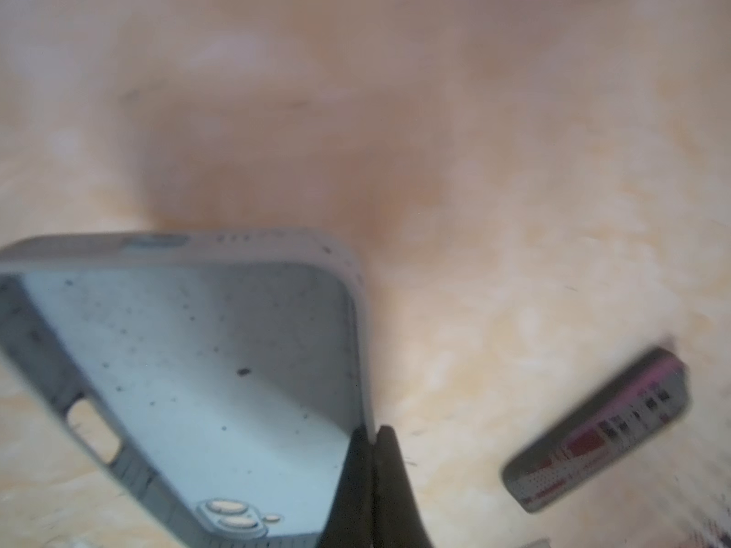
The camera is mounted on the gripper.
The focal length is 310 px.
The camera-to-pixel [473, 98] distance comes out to 4.4 inches.
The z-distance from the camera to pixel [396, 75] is 4.0 inches.
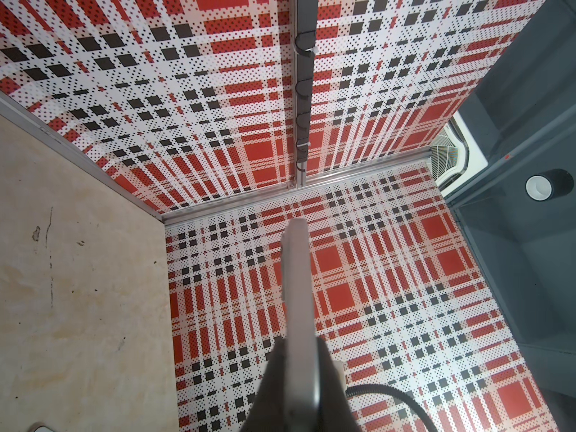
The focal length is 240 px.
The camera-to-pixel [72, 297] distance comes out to 15.6 inches.
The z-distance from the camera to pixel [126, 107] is 18.5 inches.
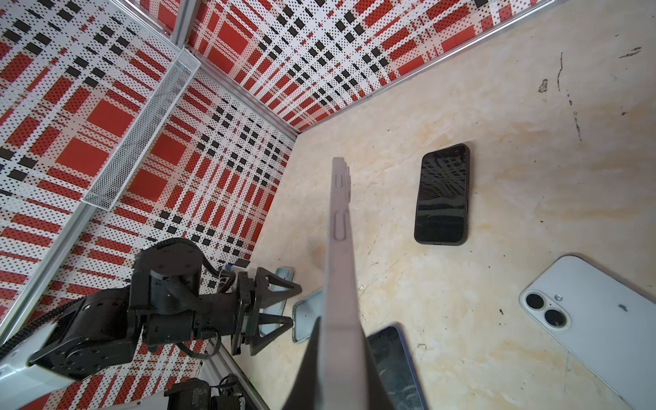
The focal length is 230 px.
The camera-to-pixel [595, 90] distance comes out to 10.9 inches.
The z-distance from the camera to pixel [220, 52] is 27.9 inches.
